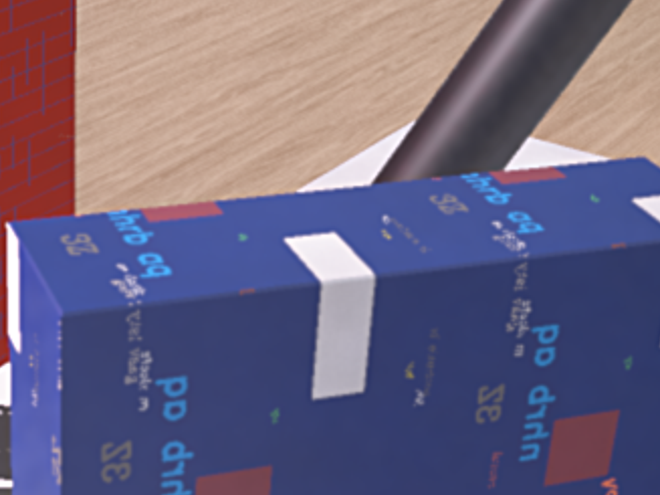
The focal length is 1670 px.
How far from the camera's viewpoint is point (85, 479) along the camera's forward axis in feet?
1.384

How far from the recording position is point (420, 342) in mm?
446

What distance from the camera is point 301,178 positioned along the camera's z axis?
2.943 metres

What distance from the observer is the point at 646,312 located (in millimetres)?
473

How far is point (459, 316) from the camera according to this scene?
447 millimetres

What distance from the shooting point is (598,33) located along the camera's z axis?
2.304ft

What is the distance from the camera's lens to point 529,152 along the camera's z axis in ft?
3.932
